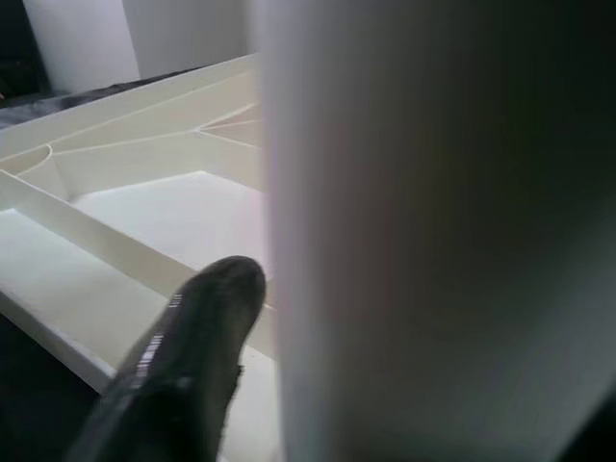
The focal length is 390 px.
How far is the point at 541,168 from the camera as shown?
6.1 centimetres

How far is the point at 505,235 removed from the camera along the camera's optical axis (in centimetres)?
6.6

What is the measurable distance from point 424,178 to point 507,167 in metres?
0.013

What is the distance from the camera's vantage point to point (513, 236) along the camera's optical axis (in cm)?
6.6

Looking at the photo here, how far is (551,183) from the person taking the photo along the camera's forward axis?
0.062 metres

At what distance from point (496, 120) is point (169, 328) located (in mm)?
63

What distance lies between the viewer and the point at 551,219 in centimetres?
6.4

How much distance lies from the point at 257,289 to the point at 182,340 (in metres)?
0.019

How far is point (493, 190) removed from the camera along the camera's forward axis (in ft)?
0.208

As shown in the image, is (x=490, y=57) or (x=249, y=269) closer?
(x=490, y=57)

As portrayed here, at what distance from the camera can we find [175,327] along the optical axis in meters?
0.066

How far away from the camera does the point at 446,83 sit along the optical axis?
0.061 meters

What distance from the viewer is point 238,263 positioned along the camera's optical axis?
8.1 cm

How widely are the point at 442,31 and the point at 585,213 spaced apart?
0.117 ft

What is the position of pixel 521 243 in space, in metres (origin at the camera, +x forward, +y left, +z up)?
(0.067, -0.037, -0.003)

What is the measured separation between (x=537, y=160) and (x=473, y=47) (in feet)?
0.066

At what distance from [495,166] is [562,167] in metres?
0.010

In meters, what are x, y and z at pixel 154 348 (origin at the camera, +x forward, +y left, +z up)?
(0.063, 0.025, -0.020)

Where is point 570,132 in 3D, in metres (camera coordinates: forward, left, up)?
(0.057, -0.039, 0.014)
